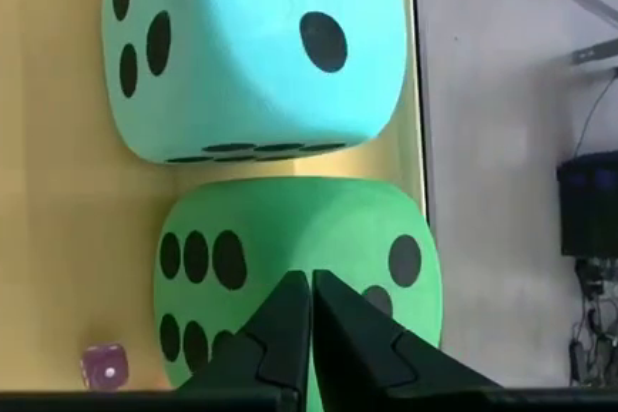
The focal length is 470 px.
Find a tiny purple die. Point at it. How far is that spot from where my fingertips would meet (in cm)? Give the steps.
Where the fingertips would meet: at (319, 300), depth ≈ 10.9 cm
Tiny purple die: at (103, 361), depth ≈ 16.9 cm
Forward = object depth − fingertip depth = 16.9 − 10.9 = 6.0 cm
Right of the fingertips ≈ -7.3 cm
Down from the fingertips ≈ 3.3 cm
Total distance = √(forward² + right² + down²) = √(6.0² + (-7.3)² + 3.3²) = 10.0 cm
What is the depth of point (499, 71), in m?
2.015
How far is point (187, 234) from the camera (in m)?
0.159
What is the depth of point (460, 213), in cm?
181.9
